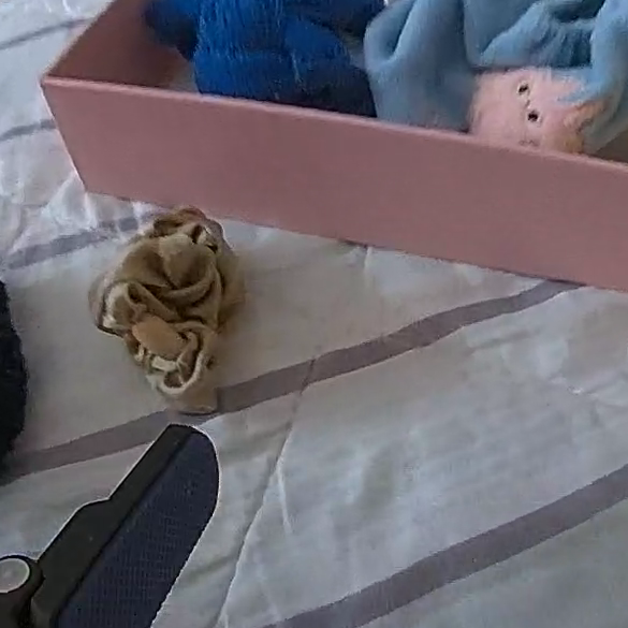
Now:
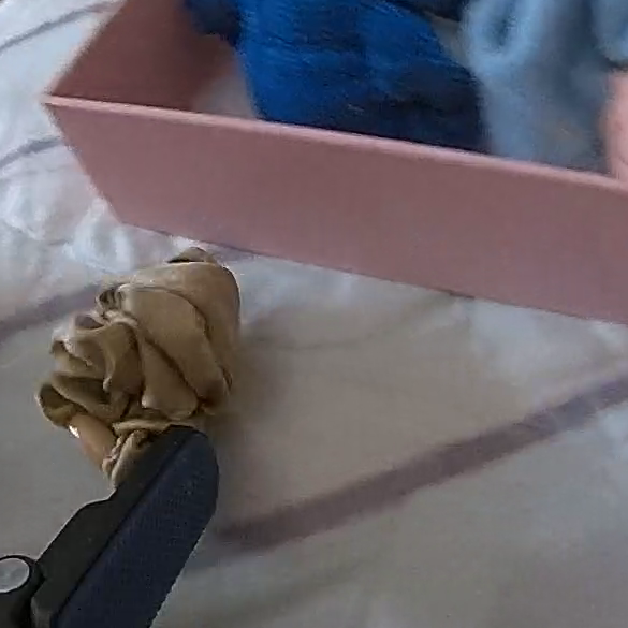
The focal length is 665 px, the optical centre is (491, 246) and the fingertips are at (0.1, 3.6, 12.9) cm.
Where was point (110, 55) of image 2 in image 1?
[88, 55]
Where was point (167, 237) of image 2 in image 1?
[126, 202]
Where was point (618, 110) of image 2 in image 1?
[481, 102]
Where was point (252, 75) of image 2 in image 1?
[202, 74]
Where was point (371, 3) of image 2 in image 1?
[296, 20]
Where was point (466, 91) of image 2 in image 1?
[362, 87]
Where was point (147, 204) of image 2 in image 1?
[113, 173]
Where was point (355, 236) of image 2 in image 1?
[276, 191]
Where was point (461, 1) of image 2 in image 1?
[365, 22]
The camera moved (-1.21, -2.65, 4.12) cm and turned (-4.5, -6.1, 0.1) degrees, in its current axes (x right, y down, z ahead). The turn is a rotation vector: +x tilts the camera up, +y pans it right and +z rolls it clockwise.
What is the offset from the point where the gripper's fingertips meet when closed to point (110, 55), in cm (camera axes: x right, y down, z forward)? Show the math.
In image 1: (88, 55)
Lens distortion: too large to triangulate
Estimated depth ≈ 13.6 cm
Right of the camera ≈ -9.2 cm
Down from the camera ≈ -4.6 cm
Offset = (right, down, depth) − fingertips = (-9.2, -4.6, 13.6) − (0.1, 3.6, 12.9) = (-9.3, -8.2, 0.7) cm
Between the fingers? no
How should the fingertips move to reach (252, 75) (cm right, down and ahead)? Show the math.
In image 1: (202, 74)
Lens distortion: too large to triangulate
Estimated depth ≈ 14.2 cm
Right of the camera ≈ -5.5 cm
Down from the camera ≈ -3.9 cm
Offset = (right, down, depth) − fingertips = (-5.5, -3.9, 14.2) − (0.1, 3.6, 12.9) = (-5.6, -7.5, 1.3) cm
Between the fingers? no
